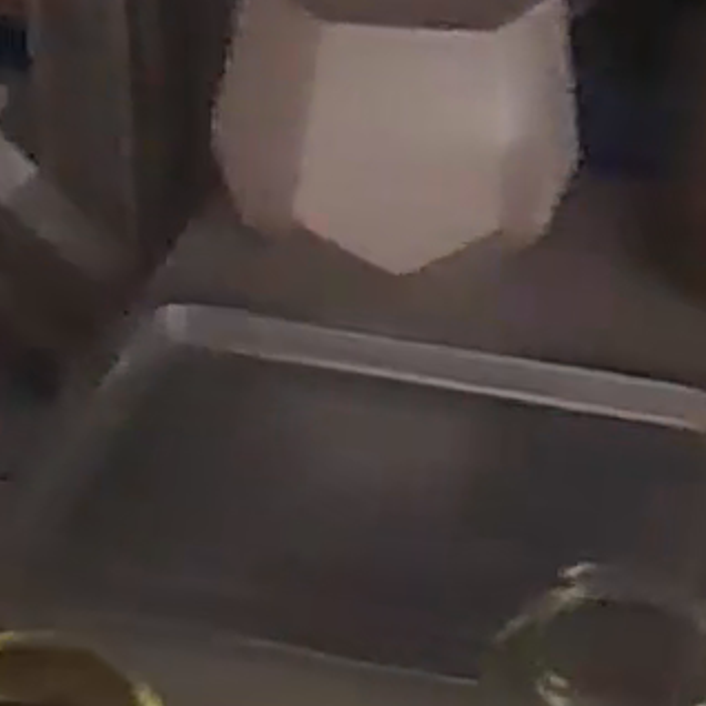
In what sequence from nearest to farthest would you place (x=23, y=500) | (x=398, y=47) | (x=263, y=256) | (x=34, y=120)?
(x=23, y=500)
(x=398, y=47)
(x=263, y=256)
(x=34, y=120)

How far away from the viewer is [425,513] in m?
0.641

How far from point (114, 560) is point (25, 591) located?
4.0 cm

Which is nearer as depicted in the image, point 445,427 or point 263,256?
point 445,427

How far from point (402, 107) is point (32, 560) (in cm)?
27.3

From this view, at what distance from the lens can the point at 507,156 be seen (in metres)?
0.695

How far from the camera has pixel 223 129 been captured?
76.5 cm

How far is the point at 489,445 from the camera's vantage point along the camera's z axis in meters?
0.648

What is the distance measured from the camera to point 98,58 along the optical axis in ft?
2.978

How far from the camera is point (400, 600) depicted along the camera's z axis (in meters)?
0.628

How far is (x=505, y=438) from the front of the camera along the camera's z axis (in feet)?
2.123

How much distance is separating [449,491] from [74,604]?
0.571 ft

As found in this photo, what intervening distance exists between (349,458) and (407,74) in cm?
18.6

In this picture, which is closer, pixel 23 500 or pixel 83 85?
pixel 23 500

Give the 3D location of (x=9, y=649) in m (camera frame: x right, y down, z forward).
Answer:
(-0.115, 0.100, 0.478)

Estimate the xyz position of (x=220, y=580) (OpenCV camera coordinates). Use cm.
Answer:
(-5.8, 10.0, 61.7)

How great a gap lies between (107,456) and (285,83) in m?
0.210

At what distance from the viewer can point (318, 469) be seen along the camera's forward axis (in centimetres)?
64.0

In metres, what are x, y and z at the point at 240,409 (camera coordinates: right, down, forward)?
(-0.051, 0.026, 0.641)

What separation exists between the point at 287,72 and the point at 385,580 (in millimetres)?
253

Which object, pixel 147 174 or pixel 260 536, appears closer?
pixel 260 536

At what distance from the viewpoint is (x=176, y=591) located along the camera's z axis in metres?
0.609

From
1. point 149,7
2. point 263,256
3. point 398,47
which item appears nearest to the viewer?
point 398,47
